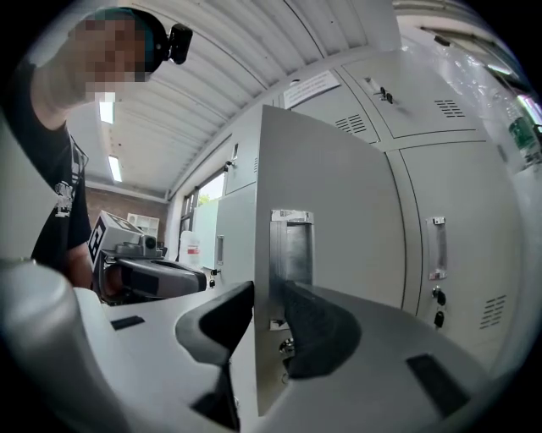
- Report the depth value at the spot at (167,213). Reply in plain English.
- The camera is separated from the spot at (167,213) by 141.0 inches.
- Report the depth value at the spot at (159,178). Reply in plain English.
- The camera is separated from the spot at (159,178) by 111.3 inches.
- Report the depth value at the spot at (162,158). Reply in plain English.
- The camera is separated from the spot at (162,158) by 82.6 inches.
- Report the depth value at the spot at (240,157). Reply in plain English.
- The camera is separated from the spot at (240,157) by 20.1 inches.
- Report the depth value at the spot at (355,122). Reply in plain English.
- The camera is separated from the spot at (355,122) by 9.2 inches.
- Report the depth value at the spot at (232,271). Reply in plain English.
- The camera is separated from the spot at (232,271) by 15.4 inches.
